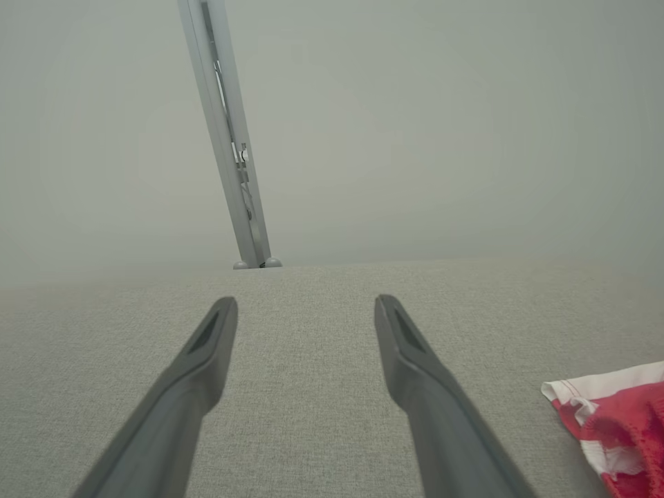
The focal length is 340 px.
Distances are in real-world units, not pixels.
I'd like to know the distance between the spot at pixel (440, 476) and the spot at pixel (175, 197). Round it.

~0.78 meters

I'd like to know the distance between the spot at pixel (252, 472) and the spot at pixel (595, 372). Round it.

~0.28 meters

I'd like to know the distance between the spot at pixel (318, 366) and the spot at pixel (434, 267). Round it.

~0.24 meters

